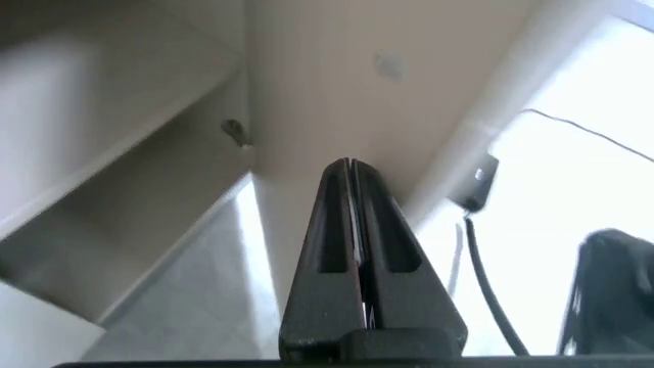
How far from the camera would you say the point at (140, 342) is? 59.2 cm
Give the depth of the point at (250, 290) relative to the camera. 69.2 cm
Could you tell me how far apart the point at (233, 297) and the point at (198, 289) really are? 7.0 cm
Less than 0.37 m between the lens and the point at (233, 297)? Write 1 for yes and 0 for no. 0
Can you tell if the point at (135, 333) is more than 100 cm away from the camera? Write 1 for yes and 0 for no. 0
